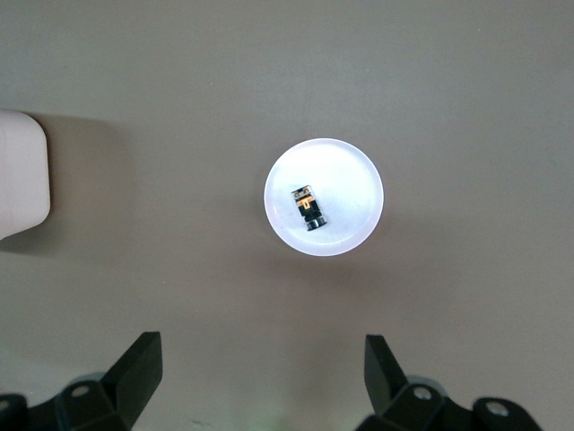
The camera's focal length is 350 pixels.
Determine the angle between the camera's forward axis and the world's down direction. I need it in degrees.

approximately 12°

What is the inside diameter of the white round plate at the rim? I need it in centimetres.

approximately 17 centimeters

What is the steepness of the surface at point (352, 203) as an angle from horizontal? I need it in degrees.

approximately 2°

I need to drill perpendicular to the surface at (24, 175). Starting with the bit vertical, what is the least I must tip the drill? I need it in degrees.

approximately 78°

